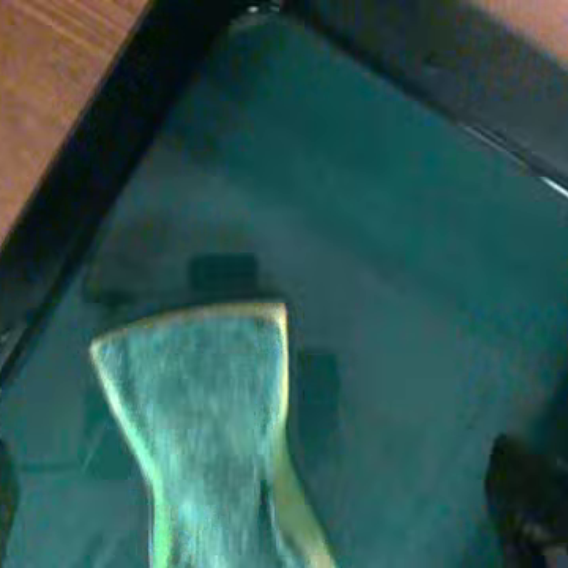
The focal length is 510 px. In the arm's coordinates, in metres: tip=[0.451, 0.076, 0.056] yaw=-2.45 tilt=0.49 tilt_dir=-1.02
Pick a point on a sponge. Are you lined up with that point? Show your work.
Sponge: at (199, 412)
Where the gripper would land: (241, 420)
Error right in the picture ~ -0.011 m
Error up in the picture ~ 0.003 m
Picture right, in the arm's axes = (cos(yaw), sin(yaw)) = (cos(-2.45), sin(-2.45)) = (-0.770, -0.638)
Picture up, in the arm's axes = (-sin(yaw), cos(yaw)) = (0.638, -0.770)
Move = error right * picture right + error up * picture up = -0.011 * (-0.770, -0.638) + 0.003 * (0.638, -0.770) = (0.010, 0.005) m
Goal = tip + move = (0.451, 0.076) + (0.010, 0.005) = (0.461, 0.081) m
Distance to move = sqrt(0.010**2 + 0.005**2) = 0.011 m
Lined up (within 0.02 m)? 0.011 < 0.02, so yes
